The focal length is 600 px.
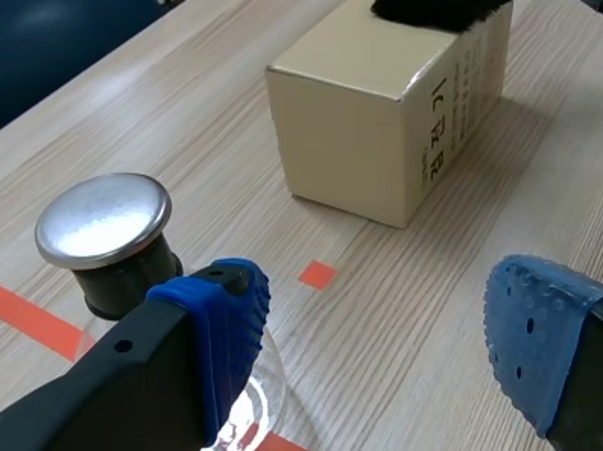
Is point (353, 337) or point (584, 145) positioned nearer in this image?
point (353, 337)

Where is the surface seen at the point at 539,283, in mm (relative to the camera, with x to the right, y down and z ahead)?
(47, 11, 116)

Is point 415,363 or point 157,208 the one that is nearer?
point 157,208

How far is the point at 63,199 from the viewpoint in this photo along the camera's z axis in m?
0.23

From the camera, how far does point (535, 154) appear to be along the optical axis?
437mm

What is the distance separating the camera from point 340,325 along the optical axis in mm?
356

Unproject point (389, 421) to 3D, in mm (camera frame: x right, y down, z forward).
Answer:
(46, 102, 304)

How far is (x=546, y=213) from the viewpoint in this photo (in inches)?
15.41

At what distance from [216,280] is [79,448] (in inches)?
1.90

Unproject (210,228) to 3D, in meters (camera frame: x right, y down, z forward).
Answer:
(-0.066, 0.003, 0.439)

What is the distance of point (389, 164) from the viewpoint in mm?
371

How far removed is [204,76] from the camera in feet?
1.99

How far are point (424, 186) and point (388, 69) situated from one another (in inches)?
3.51

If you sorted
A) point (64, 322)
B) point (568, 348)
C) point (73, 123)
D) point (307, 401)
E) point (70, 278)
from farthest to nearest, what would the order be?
point (73, 123) → point (70, 278) → point (64, 322) → point (307, 401) → point (568, 348)

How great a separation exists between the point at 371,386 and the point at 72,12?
569mm

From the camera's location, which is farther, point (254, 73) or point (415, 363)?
point (254, 73)

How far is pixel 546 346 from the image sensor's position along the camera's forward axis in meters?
0.11

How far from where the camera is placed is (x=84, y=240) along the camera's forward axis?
211mm

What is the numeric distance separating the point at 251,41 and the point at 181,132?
0.16 m

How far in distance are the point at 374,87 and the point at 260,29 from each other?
1.150 feet

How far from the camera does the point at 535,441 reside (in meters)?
0.28

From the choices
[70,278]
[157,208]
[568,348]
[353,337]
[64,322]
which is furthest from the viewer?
[70,278]
